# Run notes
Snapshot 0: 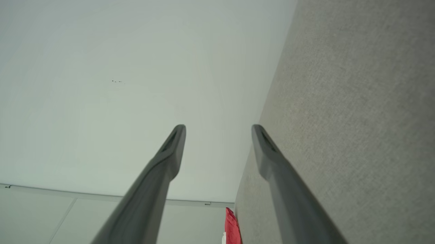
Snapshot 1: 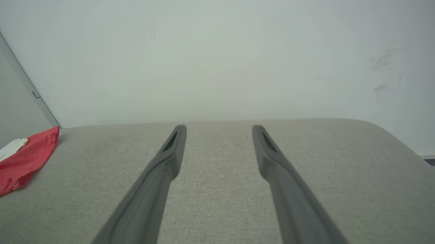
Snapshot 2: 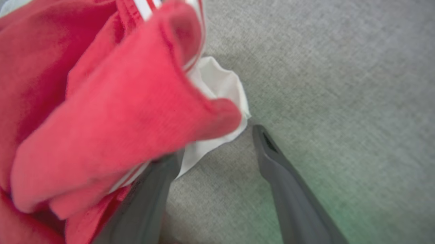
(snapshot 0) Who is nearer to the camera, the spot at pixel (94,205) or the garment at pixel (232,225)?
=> The garment at pixel (232,225).
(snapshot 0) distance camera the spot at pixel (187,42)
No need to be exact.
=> 0.53 m.
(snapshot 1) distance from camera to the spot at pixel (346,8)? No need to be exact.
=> 0.44 m.
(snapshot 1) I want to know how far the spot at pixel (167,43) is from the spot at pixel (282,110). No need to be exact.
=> 0.47 m.
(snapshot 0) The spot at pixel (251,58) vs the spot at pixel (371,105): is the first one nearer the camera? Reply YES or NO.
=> NO.
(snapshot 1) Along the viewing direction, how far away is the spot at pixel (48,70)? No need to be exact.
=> 0.68 m.
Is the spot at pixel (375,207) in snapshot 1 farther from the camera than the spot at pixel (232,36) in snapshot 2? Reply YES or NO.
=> YES.
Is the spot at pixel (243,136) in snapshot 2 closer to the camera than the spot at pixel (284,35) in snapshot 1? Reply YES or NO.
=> YES.
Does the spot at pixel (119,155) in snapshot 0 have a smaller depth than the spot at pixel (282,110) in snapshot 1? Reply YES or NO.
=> NO.
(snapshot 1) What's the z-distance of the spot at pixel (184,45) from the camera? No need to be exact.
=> 0.55 m.
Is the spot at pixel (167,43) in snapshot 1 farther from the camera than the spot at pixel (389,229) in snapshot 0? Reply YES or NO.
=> YES.
